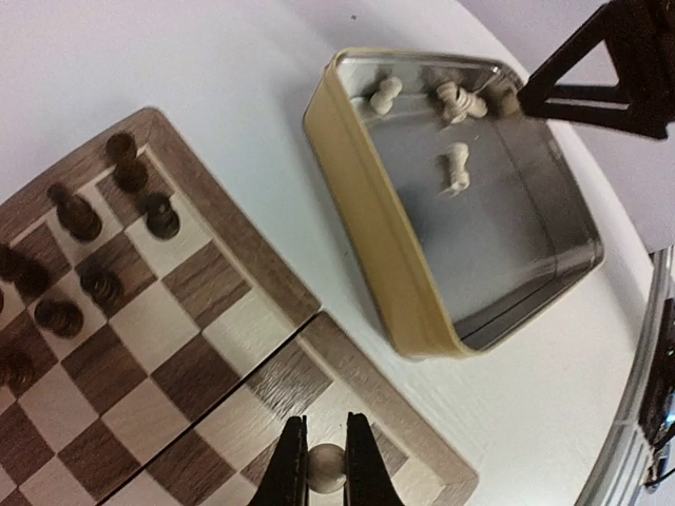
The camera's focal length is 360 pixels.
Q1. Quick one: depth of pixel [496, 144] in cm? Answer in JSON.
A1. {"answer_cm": 28.6}

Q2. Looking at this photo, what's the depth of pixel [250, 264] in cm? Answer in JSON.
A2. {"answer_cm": 16.4}

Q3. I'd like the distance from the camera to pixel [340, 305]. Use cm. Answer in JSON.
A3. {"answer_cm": 19.9}

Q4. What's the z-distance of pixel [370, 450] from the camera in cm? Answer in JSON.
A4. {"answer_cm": 7.4}

